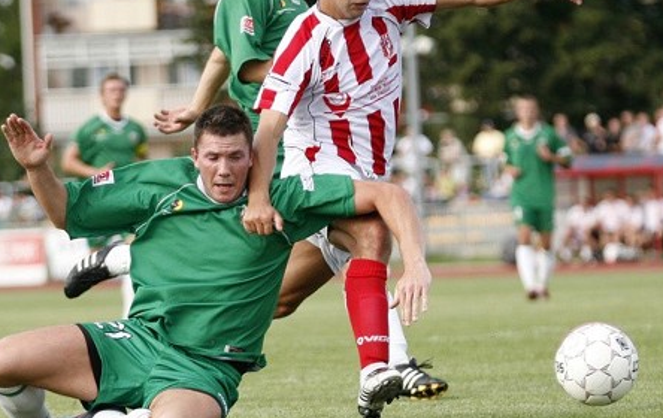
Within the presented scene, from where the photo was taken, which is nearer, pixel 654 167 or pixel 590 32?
pixel 654 167

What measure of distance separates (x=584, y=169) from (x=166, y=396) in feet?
91.4

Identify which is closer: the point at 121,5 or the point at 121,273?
the point at 121,273

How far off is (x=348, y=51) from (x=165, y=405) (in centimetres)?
215

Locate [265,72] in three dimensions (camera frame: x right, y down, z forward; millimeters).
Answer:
(-342, -702, 9264)

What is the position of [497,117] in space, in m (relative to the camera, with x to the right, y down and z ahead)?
(3.94, -2.17, 42.59)

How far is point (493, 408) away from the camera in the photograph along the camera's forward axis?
8374 millimetres

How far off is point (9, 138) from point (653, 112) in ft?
119

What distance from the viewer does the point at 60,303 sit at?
24.2 metres

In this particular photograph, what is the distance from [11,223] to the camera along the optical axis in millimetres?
34121

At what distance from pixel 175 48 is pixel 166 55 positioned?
6.55 ft

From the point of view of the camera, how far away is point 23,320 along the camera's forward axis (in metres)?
19.7

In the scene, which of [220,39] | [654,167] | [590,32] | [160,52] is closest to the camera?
[220,39]

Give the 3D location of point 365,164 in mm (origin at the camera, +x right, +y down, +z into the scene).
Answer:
(164, -215, 8817)

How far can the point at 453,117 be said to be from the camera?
42.8 meters

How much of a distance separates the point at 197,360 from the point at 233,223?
0.59 meters

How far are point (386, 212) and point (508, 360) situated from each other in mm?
4055

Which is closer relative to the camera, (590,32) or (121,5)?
(590,32)

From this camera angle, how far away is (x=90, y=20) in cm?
5914

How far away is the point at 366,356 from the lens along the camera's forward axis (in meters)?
7.71

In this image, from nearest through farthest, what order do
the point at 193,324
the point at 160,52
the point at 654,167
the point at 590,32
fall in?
the point at 193,324 → the point at 654,167 → the point at 590,32 → the point at 160,52

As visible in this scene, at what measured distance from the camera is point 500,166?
36153mm

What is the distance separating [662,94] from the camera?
42.1 metres
